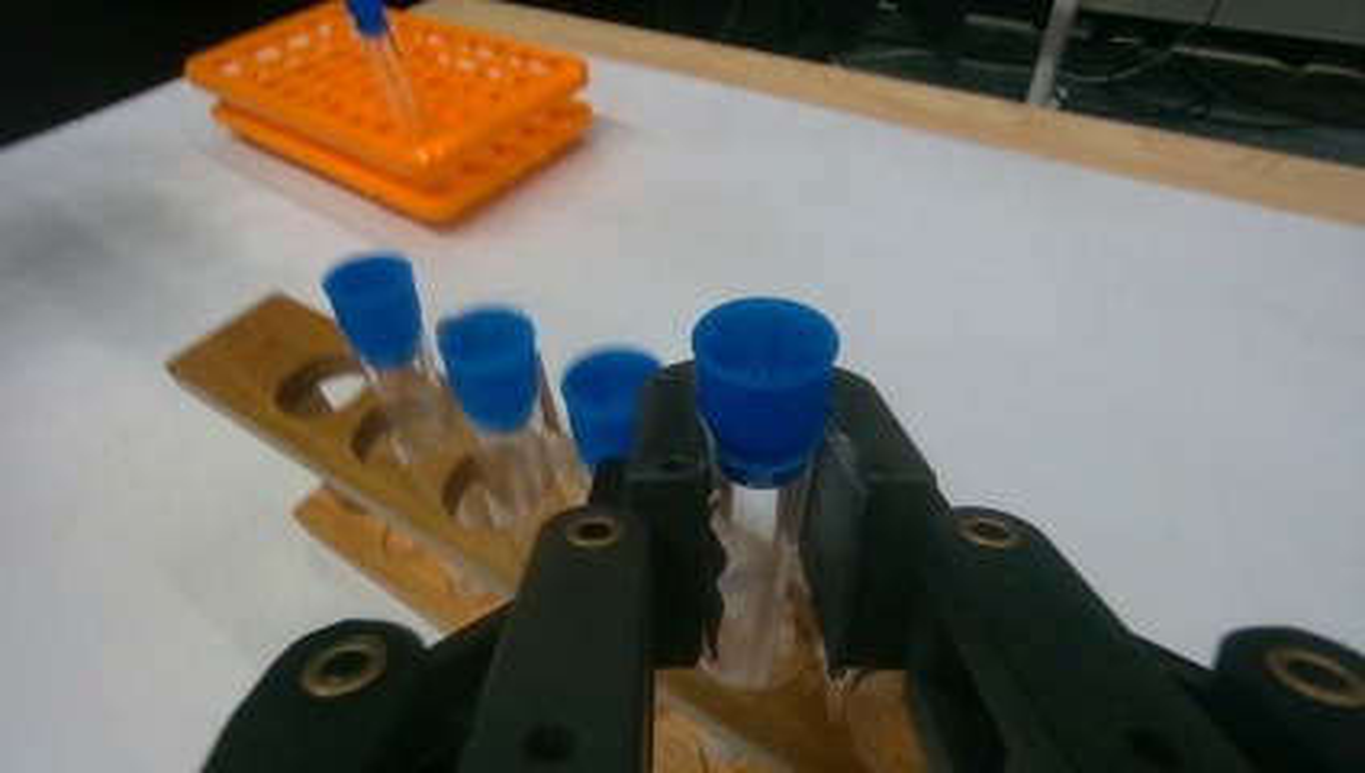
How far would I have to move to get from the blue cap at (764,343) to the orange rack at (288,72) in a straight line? around 0.448 meters
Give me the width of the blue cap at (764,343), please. around 0.015 meters
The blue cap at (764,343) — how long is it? around 0.023 meters
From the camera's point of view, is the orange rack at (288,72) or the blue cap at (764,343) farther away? the orange rack
